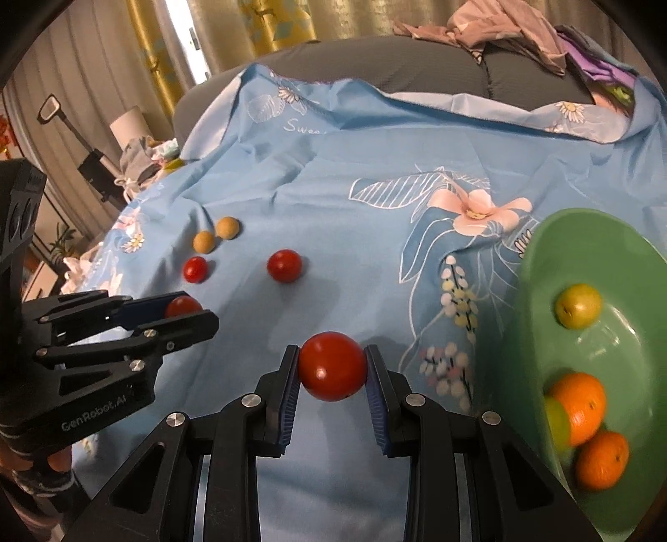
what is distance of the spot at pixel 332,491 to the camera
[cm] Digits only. 11.1
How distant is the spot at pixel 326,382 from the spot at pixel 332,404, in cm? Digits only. 6.2
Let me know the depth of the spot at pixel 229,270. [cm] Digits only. 24.7
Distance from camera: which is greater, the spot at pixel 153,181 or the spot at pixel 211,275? spot at pixel 153,181
